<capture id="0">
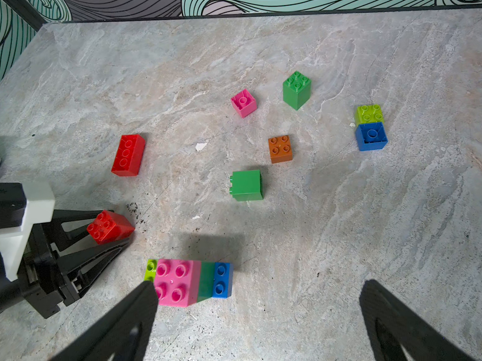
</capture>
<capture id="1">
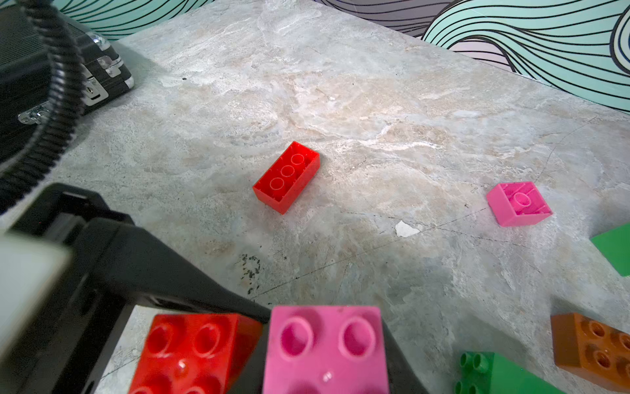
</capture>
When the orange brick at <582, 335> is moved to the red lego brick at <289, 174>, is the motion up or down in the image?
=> up
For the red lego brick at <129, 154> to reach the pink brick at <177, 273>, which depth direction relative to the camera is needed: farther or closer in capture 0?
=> closer
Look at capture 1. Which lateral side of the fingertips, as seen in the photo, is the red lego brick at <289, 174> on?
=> left
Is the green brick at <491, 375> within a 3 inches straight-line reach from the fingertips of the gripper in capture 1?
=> No.
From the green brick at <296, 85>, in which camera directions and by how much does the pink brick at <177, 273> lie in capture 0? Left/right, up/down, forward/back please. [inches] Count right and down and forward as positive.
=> -5.1, 8.1, -6.4
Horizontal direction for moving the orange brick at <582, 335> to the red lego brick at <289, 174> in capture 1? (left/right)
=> left
